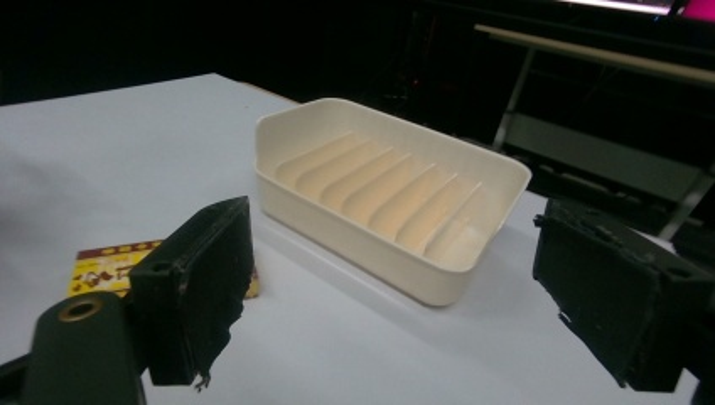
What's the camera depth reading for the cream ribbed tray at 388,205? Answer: about 0.31 m
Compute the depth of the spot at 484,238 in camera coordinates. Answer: about 0.37 m
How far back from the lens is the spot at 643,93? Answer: about 1.58 m
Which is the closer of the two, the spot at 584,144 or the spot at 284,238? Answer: the spot at 284,238
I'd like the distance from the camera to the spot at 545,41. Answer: about 1.01 m
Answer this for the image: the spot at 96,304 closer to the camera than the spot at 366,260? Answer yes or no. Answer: yes
